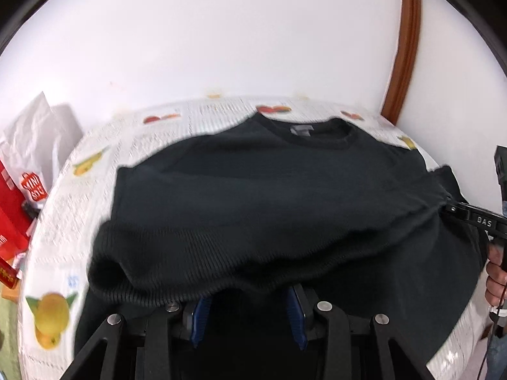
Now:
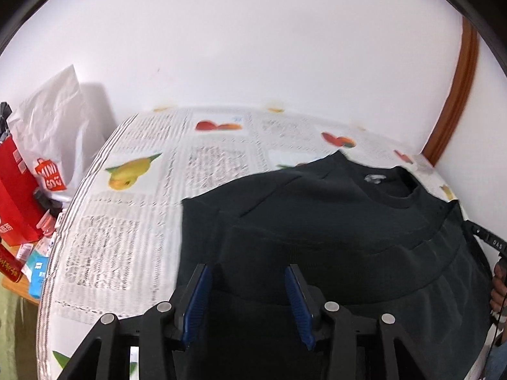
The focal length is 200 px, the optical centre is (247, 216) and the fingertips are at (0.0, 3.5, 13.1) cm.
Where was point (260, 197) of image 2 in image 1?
[177, 157]
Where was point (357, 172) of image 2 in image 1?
[279, 126]
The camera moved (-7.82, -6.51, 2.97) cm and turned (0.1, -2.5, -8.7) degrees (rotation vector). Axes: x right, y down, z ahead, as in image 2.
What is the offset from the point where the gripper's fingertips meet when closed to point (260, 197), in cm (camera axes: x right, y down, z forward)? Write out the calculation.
In image 1: (177, 157)
Lens distortion: too large to triangulate
Depth ≈ 20.7 cm
Right of the camera = (x − centre x) × depth / focal length = (260 − 247) × 20.7 / 200 = 1.3 cm
Down from the camera = (y − centre y) × depth / focal length = (197 − 216) × 20.7 / 200 = -2.0 cm
Offset = (right, down, depth) − fingertips = (1.3, -2.0, 20.7) − (0.0, 3.5, 13.1) = (1.3, -5.5, 7.6) cm
If I closed now, would that point be between the fingertips? no
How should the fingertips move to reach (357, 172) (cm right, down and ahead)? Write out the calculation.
In image 1: (279, 126)
Lens distortion: too large to triangulate
Depth ≈ 24.7 cm
Right of the camera ≈ 15.7 cm
Down from the camera ≈ -6.3 cm
Offset = (right, down, depth) − fingertips = (15.7, -6.3, 24.7) − (0.0, 3.5, 13.1) = (15.7, -9.8, 11.6) cm
If I closed now, would that point be between the fingertips? no
